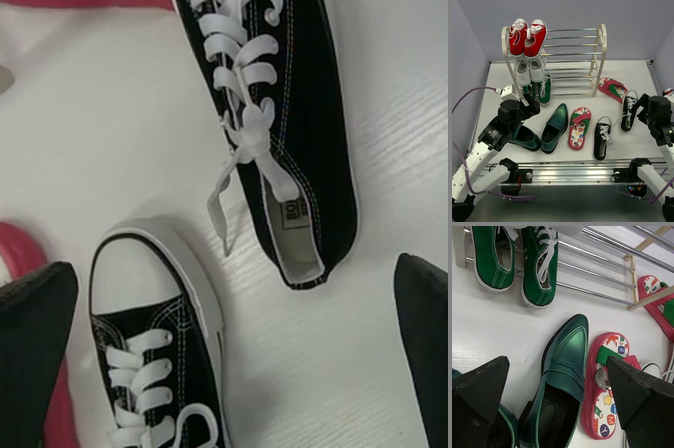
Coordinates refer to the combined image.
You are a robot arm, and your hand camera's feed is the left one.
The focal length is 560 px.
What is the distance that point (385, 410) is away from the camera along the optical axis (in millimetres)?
347

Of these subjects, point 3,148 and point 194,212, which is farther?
point 3,148

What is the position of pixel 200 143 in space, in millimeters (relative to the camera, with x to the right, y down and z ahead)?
(-17, -56, 389)

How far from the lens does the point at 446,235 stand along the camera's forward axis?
13.19 inches

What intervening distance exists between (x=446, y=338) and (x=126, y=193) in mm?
323

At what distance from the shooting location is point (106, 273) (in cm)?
36.6

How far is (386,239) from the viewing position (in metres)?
0.35

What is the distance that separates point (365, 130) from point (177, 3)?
0.14 meters

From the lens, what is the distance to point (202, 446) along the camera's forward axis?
32.1cm

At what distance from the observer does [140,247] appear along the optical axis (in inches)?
14.12

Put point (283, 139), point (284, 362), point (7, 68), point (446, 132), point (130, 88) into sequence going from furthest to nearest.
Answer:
point (7, 68) → point (130, 88) → point (284, 362) → point (446, 132) → point (283, 139)

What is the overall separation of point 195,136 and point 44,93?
131 millimetres

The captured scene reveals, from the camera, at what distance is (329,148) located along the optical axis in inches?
12.16

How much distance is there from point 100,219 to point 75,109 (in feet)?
0.28

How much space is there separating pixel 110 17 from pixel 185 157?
0.12 metres

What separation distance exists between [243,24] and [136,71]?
0.14 meters

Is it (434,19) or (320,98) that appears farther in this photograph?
(434,19)

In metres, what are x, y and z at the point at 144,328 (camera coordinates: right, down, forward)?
(-0.048, 0.063, 0.344)

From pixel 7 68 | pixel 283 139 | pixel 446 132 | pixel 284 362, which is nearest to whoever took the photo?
pixel 283 139

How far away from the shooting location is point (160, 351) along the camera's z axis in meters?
0.34

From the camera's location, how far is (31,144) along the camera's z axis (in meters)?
0.43

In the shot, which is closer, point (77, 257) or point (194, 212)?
point (194, 212)

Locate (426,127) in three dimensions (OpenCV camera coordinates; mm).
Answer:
(126, -60, 340)
